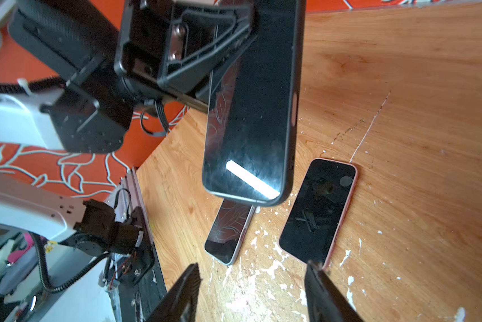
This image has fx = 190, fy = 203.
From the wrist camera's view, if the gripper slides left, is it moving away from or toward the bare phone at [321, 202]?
away from

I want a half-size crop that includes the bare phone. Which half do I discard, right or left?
left

